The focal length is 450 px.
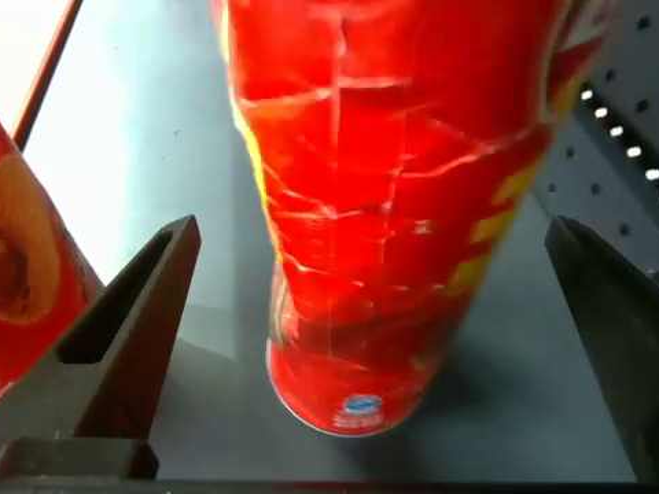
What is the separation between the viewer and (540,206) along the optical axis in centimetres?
24.9

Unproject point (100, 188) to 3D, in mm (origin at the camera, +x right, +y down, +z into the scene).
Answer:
(-131, -33, 258)

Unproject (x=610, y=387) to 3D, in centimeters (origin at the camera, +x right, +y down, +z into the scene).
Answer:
(5.9, 3.0, 9.3)

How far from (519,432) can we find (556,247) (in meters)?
0.104

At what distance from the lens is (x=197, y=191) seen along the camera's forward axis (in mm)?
260

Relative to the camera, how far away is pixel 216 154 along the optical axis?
27.9cm

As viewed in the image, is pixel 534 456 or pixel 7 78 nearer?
pixel 534 456

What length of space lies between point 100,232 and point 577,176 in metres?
0.246

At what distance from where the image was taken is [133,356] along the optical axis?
3.38 inches

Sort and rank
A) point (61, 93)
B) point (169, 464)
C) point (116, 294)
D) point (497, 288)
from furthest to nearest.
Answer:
1. point (61, 93)
2. point (497, 288)
3. point (169, 464)
4. point (116, 294)

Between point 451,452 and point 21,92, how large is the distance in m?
0.342

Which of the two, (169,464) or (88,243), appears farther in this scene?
(88,243)

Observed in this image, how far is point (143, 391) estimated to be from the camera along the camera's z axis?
0.090m

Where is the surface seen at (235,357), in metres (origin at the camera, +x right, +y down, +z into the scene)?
(-0.041, 0.048, 0.196)

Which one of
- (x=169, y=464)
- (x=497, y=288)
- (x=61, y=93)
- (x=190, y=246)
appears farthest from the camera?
(x=61, y=93)

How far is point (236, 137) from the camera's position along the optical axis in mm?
287

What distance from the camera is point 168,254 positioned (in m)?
0.105

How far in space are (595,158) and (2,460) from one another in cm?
23.1

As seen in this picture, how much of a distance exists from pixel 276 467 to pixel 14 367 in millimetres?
100

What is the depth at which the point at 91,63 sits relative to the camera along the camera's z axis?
1.085ft

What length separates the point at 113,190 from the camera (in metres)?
0.258

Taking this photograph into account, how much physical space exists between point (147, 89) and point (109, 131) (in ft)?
0.159

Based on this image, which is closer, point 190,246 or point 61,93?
point 190,246
